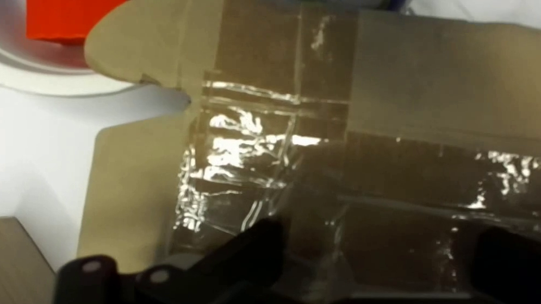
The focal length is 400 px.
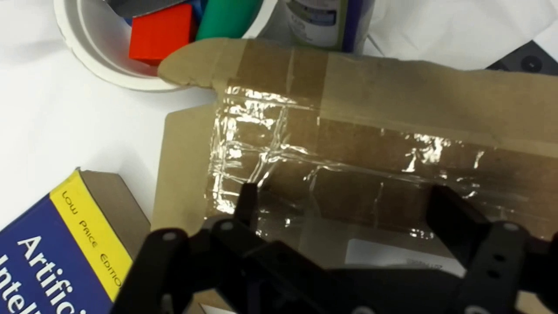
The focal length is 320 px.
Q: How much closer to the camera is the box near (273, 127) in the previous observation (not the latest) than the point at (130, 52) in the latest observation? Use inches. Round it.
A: 3 in
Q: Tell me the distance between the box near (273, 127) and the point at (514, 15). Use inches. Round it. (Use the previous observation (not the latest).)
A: 5 in
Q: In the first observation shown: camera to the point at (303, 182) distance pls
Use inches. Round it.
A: 6 in
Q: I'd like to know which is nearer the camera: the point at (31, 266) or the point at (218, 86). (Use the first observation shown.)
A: The point at (218, 86)
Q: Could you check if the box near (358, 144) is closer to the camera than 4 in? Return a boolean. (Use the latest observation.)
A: False
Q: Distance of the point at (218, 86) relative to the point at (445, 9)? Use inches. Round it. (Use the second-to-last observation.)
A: 5 in
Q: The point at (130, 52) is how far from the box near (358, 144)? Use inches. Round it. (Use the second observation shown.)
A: 7 in
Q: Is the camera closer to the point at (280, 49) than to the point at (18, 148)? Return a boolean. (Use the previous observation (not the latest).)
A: True
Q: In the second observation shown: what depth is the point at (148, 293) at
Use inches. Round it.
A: 3 in
